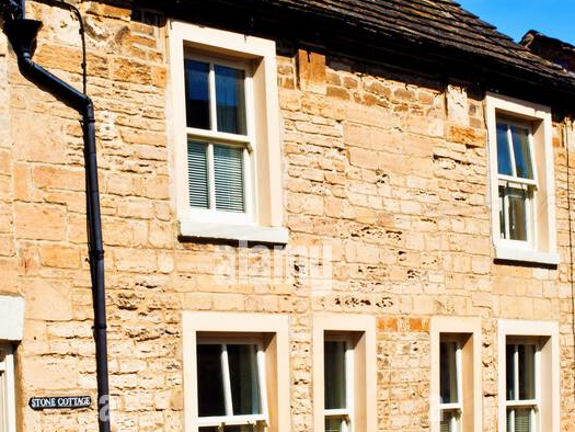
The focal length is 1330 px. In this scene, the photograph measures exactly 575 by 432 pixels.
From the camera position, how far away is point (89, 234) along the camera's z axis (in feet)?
39.4

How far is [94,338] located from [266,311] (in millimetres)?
2301

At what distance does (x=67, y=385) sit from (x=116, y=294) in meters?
1.02

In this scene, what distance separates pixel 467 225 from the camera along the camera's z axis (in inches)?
651

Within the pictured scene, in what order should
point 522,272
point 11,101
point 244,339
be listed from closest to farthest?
point 11,101, point 244,339, point 522,272

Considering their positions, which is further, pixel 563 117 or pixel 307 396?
pixel 563 117

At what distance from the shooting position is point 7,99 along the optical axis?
1158 centimetres

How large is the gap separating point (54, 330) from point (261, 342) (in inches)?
113

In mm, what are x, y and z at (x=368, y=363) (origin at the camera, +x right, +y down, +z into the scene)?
(910, 1653, 14827)

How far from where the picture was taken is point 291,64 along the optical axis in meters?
14.4

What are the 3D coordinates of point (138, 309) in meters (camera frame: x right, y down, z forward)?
(-1.40, 0.88, 12.42)

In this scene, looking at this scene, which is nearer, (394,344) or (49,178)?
(49,178)

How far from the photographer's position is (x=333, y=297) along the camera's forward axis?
47.6 ft

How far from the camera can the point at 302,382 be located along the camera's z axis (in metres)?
14.1

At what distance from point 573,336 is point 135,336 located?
7.92 meters

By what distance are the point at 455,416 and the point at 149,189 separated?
5.79 m

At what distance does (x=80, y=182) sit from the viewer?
12046 mm

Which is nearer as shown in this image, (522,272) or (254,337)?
(254,337)

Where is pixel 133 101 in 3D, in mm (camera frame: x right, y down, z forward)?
(-1458, -1075, 12627)

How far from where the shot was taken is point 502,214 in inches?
690

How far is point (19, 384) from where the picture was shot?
1133cm

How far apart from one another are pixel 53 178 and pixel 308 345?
3.70 metres

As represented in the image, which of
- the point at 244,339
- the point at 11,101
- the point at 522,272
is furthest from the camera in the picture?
the point at 522,272
